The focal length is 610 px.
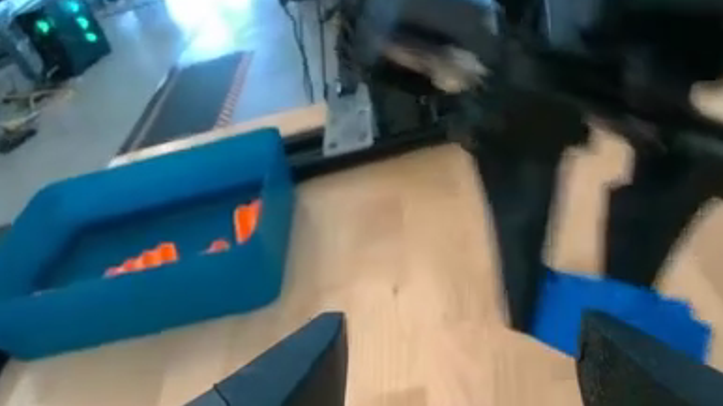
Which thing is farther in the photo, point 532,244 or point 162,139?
point 162,139

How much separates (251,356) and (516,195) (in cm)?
28.8

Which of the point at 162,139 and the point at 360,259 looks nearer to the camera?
the point at 360,259

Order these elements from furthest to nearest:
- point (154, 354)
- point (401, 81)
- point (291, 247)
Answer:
point (291, 247)
point (154, 354)
point (401, 81)

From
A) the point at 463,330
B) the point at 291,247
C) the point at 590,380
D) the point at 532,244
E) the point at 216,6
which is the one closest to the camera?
the point at 590,380

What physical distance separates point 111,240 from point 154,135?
2689mm

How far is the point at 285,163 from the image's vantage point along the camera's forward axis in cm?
57.5

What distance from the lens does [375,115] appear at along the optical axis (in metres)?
0.63

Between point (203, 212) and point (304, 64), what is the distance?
9.405ft

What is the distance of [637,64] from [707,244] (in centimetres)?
24.5

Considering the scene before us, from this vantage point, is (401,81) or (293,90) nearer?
(401,81)

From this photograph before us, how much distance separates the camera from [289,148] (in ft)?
2.11

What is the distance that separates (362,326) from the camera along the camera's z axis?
42.2 cm

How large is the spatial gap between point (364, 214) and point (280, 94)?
8.778 feet

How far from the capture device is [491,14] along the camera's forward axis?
191 mm

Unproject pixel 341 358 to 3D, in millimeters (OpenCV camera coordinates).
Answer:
(-3, 25, 98)

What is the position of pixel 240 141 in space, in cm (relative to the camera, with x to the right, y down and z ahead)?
(-11.1, -5.7, 57.9)

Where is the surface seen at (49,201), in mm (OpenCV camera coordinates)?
(-300, -1, 608)

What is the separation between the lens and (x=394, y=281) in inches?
17.72

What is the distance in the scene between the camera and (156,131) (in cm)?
319.7

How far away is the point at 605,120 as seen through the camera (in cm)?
21.9

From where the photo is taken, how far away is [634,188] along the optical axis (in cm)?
22.2

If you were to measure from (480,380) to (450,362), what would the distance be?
0.03 m
